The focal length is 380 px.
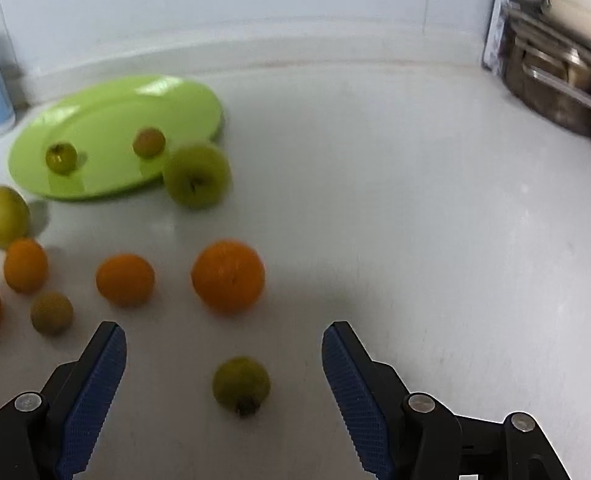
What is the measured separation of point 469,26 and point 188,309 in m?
0.600

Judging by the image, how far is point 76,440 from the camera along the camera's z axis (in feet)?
0.211

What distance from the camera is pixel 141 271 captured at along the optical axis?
0.206m

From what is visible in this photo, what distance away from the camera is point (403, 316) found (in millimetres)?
227

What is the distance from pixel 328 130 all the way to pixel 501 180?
0.596 feet

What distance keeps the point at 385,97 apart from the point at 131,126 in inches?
11.57

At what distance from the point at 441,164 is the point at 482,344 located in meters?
0.186

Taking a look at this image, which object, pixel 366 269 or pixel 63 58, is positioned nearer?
pixel 366 269

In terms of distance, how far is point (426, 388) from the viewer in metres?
0.194

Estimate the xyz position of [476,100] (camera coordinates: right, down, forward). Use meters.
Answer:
(0.255, -0.182, 0.452)

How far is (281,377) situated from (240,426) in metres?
0.035

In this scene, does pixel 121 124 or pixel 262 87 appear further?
pixel 262 87

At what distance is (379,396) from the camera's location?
84mm

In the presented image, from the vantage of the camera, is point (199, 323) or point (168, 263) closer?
point (199, 323)

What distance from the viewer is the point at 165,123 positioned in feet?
1.151

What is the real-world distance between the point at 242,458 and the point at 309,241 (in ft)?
0.490

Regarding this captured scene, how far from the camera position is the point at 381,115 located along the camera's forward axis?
15.57 inches

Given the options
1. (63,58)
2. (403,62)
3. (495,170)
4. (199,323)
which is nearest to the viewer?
(199,323)

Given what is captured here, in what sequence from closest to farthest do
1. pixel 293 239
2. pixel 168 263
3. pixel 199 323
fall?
pixel 199 323 → pixel 168 263 → pixel 293 239

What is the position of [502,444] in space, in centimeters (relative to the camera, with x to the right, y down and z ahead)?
(5.0, 4.6, 6.9)

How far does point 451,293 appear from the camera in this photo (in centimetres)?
24.0

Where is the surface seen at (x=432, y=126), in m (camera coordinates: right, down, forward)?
(0.156, -0.121, 0.388)

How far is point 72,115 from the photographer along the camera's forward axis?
0.352m
